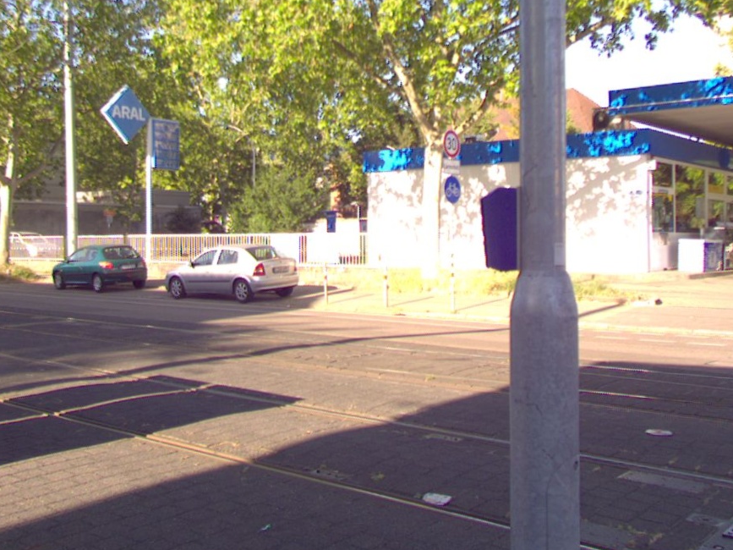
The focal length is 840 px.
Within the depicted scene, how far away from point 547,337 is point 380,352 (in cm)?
375

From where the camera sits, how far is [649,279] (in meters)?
22.4

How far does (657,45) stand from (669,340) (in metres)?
10.3

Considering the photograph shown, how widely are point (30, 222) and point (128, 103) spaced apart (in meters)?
21.6

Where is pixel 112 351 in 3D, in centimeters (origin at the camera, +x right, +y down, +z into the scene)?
(-313, 91, 1024)

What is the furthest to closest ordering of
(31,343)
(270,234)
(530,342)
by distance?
(270,234), (530,342), (31,343)

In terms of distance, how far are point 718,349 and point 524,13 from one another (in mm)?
10463

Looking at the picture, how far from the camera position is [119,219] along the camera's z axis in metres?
51.0

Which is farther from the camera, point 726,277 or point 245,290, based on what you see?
point 726,277

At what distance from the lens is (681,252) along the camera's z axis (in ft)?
79.8

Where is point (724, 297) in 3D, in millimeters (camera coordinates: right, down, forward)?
(7681, 441, 18754)

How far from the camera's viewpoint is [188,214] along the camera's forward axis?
54470 mm

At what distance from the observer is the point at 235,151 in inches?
2277

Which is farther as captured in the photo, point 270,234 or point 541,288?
point 270,234

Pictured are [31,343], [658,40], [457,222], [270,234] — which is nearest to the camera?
[31,343]

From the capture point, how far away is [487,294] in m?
20.1

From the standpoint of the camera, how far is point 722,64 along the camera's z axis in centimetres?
5308

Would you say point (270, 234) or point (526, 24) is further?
point (270, 234)

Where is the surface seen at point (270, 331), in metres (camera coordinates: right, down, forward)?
(-1.46, 0.81, 12.68)

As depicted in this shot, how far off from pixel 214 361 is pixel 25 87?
2630 cm

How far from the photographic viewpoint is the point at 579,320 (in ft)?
53.3

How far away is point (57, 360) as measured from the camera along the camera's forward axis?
31.4 feet

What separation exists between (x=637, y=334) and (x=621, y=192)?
1013 centimetres
